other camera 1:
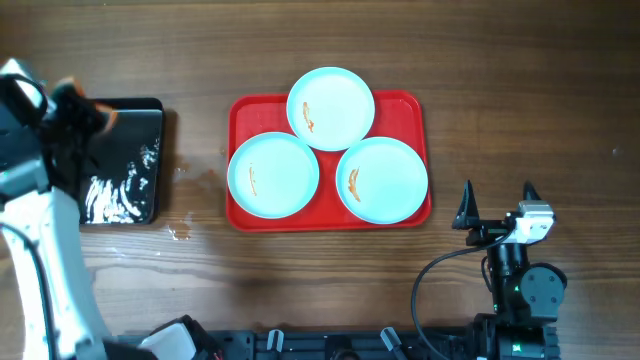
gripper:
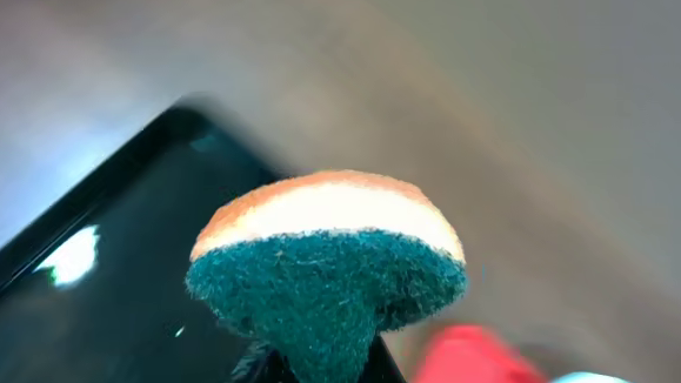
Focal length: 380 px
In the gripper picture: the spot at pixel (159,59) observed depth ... 35 cm.
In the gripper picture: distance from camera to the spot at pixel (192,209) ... 32 cm.
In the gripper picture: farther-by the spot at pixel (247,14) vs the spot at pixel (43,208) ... 13 cm.
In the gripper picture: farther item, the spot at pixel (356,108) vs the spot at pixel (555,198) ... The spot at pixel (555,198).
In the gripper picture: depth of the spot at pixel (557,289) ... 48 cm.
